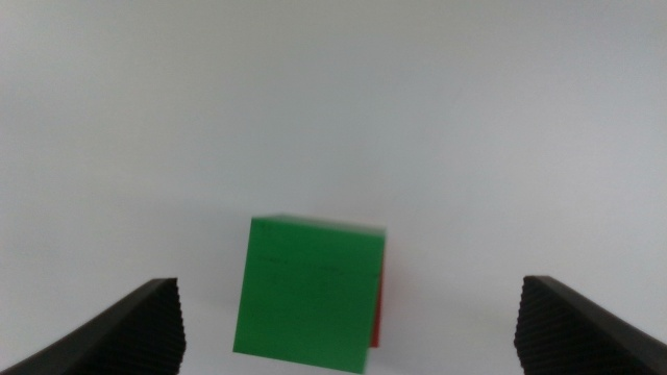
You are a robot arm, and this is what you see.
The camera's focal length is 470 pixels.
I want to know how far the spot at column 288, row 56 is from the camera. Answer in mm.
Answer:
262 mm, roughly.
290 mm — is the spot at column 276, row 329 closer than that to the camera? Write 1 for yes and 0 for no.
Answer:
1
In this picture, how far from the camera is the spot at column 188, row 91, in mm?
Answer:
The spot at column 188, row 91 sits about 266 mm away.
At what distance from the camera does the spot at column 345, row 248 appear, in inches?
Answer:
It's about 6.4 in away.
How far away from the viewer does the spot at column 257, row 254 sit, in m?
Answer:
Roughly 0.164 m from the viewpoint.
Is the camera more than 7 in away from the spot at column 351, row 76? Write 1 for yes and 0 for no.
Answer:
1
